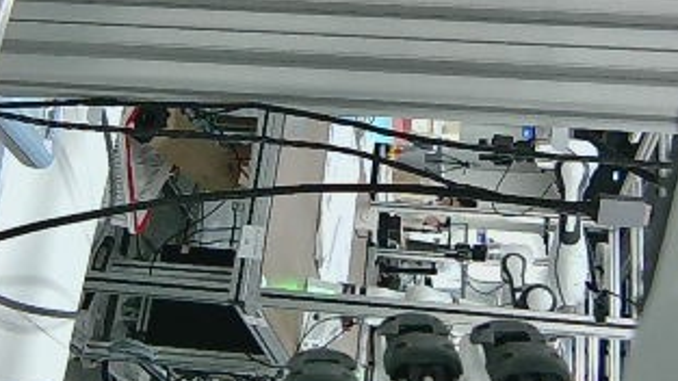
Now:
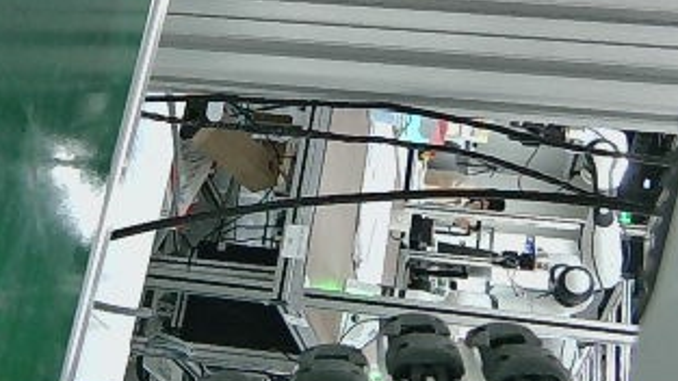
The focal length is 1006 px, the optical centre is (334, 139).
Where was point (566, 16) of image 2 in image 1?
[427, 16]
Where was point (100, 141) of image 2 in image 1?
out of view
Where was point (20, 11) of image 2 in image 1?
out of view
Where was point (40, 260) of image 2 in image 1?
out of view
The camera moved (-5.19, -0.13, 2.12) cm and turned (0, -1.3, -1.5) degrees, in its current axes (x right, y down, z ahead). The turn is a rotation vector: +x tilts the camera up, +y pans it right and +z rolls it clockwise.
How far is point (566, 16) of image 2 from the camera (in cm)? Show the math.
Same point in image 1: (427, 16)
Lens distortion: small
With the camera's turn undone = (427, 16) rotated by (0, 1.3, 1.5) degrees = (453, 18)
Disparity in x = 453 − 566 = -113 px
Pixels from centre = 453 − 334 = 119 px
Depth = (focal length × move right − pixels from centre × move ahead) ÷ disparity = (1006 × (-5.19) − 119 × 2.12) ÷ (-113) = (-5221.14 − 252.28) ÷ (-113) = -5473.42 ÷ (-113) = 48.4 cm
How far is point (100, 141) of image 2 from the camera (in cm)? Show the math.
Same point in image 1: out of view, so can't triangulate
Depth ≈ 31.1 cm
